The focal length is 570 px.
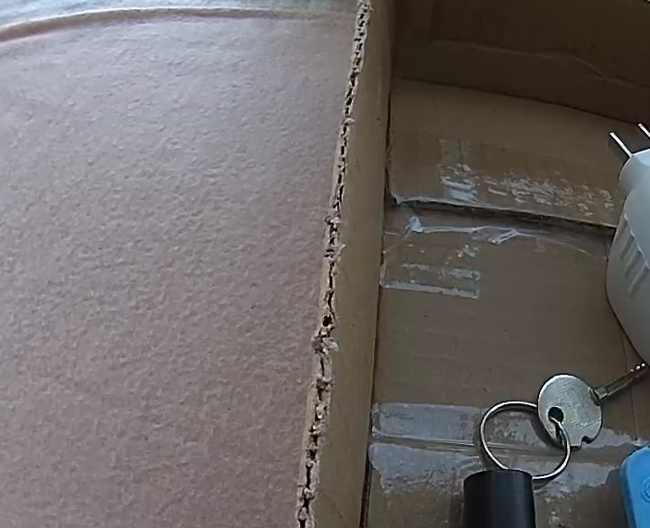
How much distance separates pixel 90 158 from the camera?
8.19 inches

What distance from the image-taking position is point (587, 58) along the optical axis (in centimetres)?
21.4

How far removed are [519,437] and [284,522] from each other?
0.209 feet

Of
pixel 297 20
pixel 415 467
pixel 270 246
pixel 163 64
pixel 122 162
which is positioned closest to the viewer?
pixel 415 467

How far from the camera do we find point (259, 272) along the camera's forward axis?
0.563ft

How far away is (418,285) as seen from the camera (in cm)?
16.6

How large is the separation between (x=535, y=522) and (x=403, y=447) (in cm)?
3.8

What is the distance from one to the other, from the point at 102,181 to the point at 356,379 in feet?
0.447

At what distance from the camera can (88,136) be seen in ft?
0.714

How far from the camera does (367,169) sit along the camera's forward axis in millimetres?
138

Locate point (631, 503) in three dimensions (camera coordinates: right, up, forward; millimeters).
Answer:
(71, -50, 107)

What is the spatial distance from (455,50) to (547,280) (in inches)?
4.37

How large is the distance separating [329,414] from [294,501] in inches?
2.44

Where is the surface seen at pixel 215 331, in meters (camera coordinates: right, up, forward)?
(-0.031, -0.019, 0.158)

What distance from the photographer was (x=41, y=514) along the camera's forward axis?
123mm

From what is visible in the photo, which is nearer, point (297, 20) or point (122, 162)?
point (122, 162)

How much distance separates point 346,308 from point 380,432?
5.0cm

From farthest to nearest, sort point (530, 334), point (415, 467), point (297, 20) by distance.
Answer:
point (297, 20) > point (530, 334) > point (415, 467)

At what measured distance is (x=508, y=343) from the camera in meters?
0.154

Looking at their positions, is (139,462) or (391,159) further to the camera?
(391,159)

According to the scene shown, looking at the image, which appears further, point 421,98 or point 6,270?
point 421,98

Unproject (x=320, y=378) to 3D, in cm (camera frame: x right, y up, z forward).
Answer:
(-0.1, -1.6, 8.0)

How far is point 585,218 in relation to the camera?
0.183 metres
